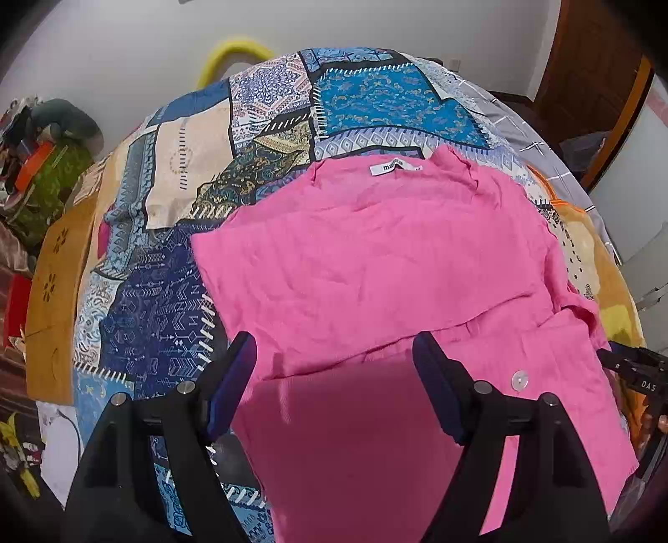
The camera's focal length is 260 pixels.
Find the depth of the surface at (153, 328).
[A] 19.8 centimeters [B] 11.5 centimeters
A
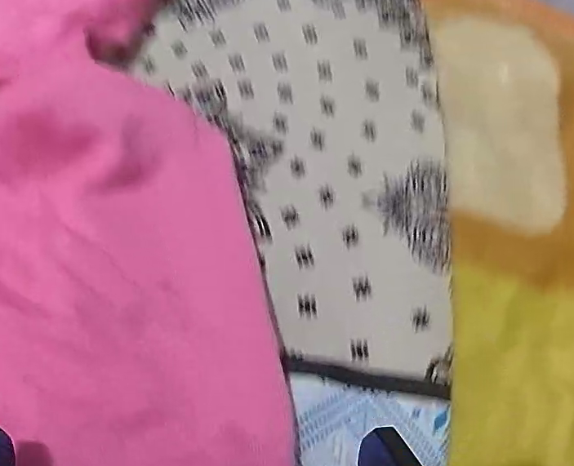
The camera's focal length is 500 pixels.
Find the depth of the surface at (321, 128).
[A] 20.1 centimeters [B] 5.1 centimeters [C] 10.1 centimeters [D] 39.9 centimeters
A
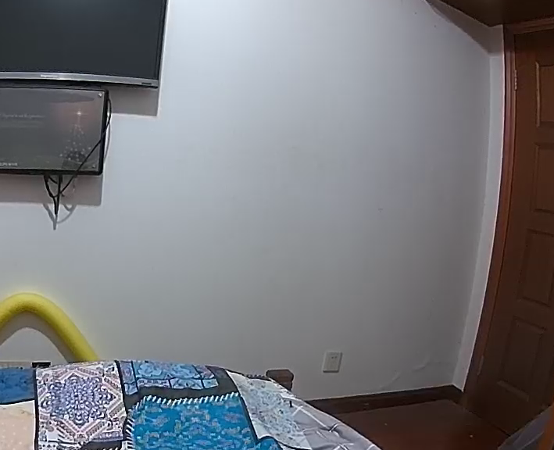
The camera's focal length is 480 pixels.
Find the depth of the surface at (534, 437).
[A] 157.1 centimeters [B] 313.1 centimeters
A
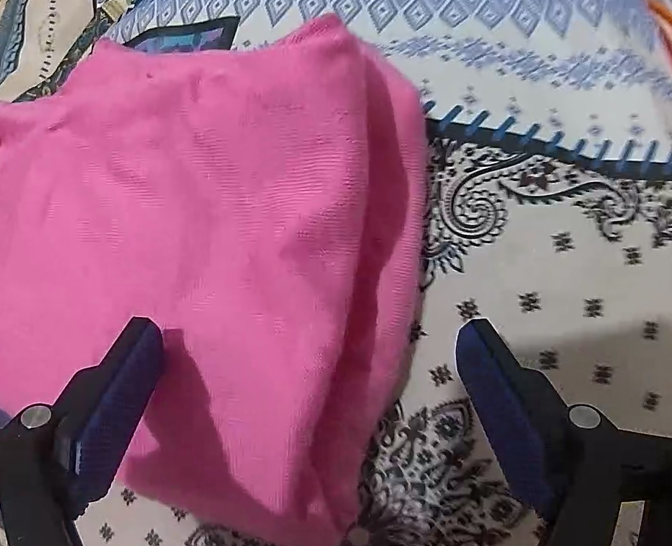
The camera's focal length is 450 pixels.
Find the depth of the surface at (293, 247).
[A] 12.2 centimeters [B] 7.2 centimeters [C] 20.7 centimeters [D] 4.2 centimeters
A
